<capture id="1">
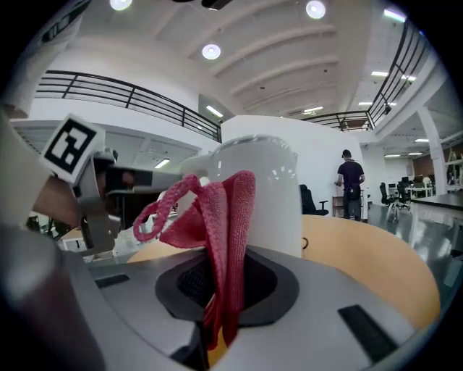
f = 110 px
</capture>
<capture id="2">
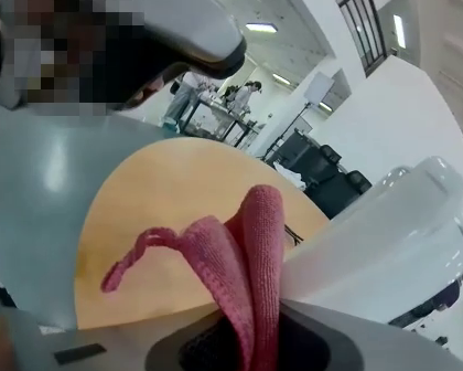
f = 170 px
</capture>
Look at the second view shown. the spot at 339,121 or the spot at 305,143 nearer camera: The spot at 305,143
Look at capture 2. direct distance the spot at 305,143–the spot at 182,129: 1.88 meters
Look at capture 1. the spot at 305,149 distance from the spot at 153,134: 3.76 meters
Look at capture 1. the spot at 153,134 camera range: 2.10 meters
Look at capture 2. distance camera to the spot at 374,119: 2.35 meters
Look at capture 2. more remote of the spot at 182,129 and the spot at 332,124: The spot at 332,124
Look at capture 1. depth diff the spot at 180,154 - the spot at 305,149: 1.32 meters
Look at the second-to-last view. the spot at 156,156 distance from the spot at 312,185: 5.06 meters
